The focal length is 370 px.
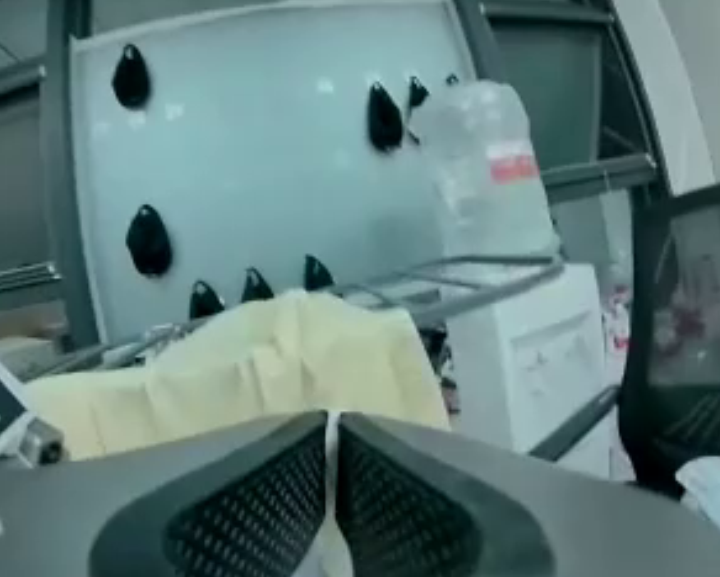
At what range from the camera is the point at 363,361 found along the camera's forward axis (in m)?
0.392

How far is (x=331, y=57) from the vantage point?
1272 mm

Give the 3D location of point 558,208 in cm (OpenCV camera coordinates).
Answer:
(99.2, -37.6, 172.3)

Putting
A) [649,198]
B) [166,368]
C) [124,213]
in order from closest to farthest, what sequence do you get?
[166,368] → [124,213] → [649,198]

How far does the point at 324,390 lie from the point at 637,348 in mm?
572

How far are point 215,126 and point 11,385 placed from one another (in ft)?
4.162

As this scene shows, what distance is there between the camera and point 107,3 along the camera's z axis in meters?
1.130

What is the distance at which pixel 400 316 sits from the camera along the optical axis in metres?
0.408

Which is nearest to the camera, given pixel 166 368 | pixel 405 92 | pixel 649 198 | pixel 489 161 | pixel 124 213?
pixel 166 368

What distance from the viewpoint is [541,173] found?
4.602 feet

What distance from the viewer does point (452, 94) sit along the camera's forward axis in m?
0.818

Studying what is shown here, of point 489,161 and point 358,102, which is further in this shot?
point 358,102

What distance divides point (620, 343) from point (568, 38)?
4.714ft

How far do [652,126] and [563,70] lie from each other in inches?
20.67

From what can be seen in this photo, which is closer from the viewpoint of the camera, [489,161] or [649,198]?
[489,161]

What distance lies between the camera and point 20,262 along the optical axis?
3.954 feet

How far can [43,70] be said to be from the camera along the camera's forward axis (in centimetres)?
96.5

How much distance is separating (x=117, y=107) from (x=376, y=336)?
4.531 feet

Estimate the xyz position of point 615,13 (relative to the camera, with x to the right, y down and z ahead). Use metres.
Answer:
(1.341, -1.342, 1.400)

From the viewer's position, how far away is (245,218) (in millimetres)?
1264

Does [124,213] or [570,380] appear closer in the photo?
[570,380]

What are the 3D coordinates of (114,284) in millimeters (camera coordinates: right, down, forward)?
(-877, 7, 1192)

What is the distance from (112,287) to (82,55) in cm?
94.0
